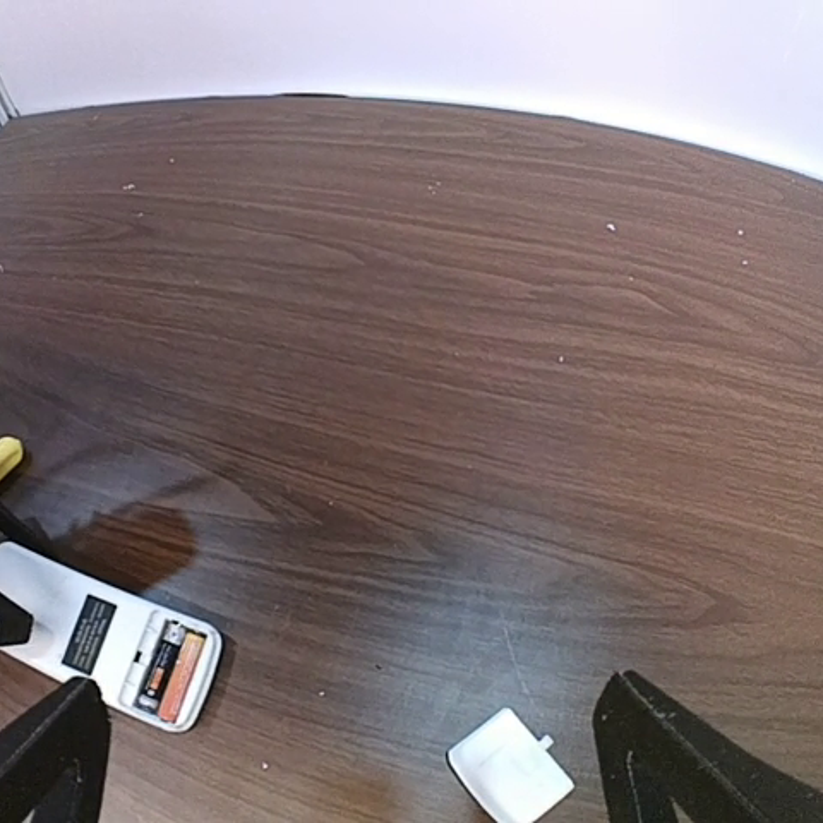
Input: If the wrist camera were aimed at the small white plastic chip located at 511,767, which way should it pan to aim at the batteries located at 172,667, right or left?
Output: Left
Input: Viewed in portrait after an anticlockwise quarter-turn, does the batteries located at 172,667 lie toward the top or bottom?
Output: Bottom
Input: Which edge of the image, left or right, is the small white plastic chip located at 511,767 closer to than the gripper is?
Output: Right
